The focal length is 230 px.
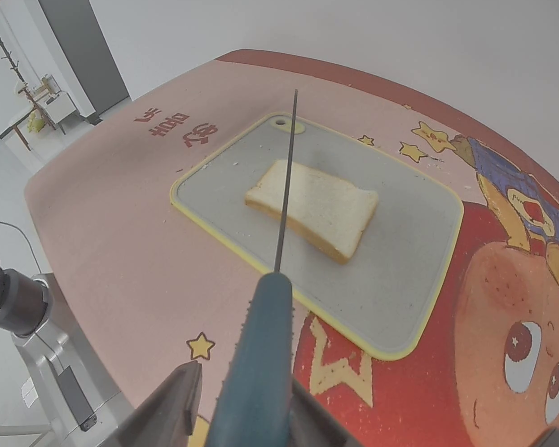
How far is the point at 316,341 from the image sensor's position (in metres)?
0.15

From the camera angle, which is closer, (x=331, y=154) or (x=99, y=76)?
(x=331, y=154)

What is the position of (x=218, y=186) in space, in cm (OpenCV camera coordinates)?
(-6.0, -3.8, 23.0)

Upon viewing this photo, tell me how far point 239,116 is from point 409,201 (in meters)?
0.24

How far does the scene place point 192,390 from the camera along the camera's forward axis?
2.36 inches

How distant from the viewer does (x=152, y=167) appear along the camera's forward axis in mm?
255

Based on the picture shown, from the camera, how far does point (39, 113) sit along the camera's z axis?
1.88 meters

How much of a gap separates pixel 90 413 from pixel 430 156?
519mm

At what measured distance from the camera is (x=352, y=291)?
0.17m

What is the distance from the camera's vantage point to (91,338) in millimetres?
137

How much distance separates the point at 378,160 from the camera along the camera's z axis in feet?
0.84

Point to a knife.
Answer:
[249,389]

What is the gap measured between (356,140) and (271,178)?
13.1cm

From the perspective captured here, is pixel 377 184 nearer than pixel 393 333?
No

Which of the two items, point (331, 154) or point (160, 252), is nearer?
point (160, 252)

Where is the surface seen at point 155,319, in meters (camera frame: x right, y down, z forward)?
(-0.094, 0.073, 0.152)

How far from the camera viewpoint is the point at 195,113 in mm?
328

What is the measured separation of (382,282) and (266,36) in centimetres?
59.0
